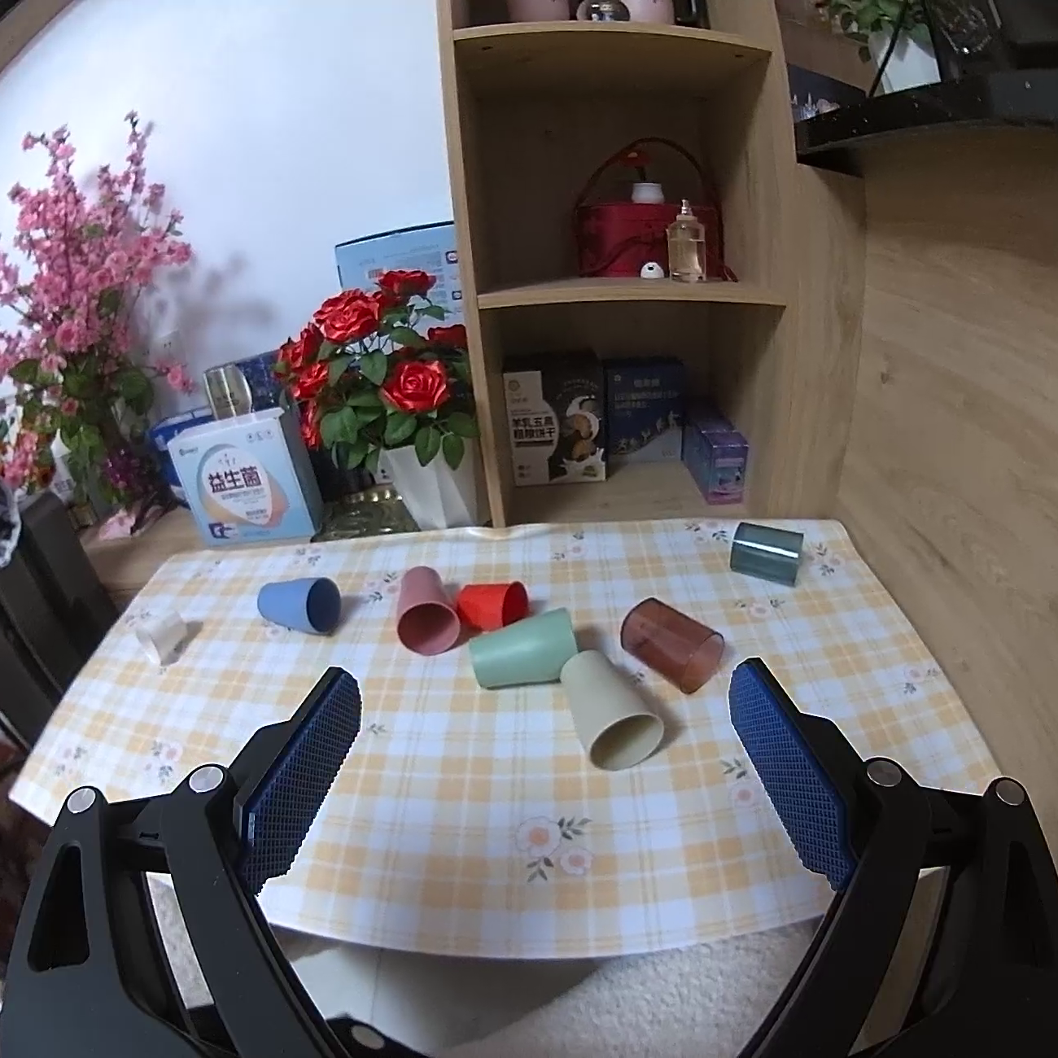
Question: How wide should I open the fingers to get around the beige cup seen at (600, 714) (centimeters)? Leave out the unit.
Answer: 6.2

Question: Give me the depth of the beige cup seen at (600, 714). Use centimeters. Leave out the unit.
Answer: 40.1

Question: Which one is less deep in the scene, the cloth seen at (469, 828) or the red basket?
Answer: cloth

